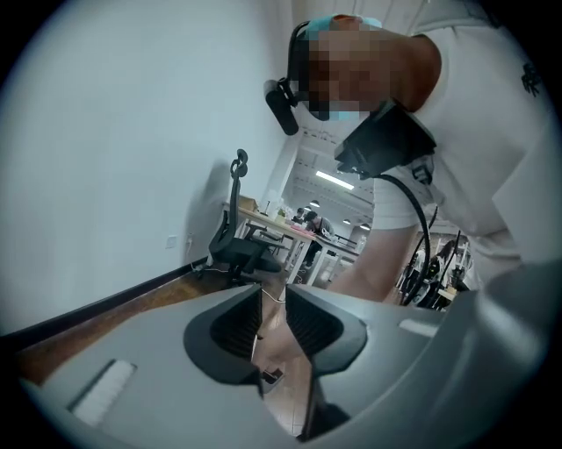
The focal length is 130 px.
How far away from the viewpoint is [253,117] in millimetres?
966

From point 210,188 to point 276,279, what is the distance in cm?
128.0

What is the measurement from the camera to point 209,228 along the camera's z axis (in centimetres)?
106.4

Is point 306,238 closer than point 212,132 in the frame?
No

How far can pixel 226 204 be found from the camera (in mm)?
1131

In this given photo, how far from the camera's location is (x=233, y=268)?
3.445ft

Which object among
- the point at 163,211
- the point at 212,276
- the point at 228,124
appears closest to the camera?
the point at 163,211

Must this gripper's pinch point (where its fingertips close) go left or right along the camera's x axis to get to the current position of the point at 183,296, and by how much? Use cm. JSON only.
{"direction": "left", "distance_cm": 64.8}

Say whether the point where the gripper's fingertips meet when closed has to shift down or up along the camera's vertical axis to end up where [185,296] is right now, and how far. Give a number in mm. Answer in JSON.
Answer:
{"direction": "down", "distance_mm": 447}

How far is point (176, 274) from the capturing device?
2.666 ft

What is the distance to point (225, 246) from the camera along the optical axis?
2.660 feet

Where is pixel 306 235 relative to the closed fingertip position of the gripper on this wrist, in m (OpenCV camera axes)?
(0.209, 0.051, 0.972)

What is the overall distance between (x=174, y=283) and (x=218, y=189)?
78.8 centimetres

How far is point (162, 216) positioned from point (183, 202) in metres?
0.15

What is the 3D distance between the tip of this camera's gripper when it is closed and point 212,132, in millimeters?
936

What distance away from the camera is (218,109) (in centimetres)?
61.5

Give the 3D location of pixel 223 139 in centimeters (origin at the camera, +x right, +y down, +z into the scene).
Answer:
(-38.9, -57.7, 79.6)

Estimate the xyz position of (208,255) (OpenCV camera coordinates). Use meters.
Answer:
(-0.692, 0.320, 1.186)

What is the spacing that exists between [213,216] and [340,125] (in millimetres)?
2268

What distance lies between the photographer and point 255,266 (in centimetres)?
85.9

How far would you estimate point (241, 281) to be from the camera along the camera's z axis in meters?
1.03

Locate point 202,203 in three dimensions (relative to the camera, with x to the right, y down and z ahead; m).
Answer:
(-0.558, -0.137, 0.879)

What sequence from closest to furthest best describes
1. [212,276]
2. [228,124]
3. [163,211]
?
[163,211] < [228,124] < [212,276]

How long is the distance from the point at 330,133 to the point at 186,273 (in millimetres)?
2836

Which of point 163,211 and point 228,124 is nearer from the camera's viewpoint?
point 163,211

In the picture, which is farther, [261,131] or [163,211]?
[261,131]

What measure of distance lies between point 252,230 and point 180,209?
2.212 feet
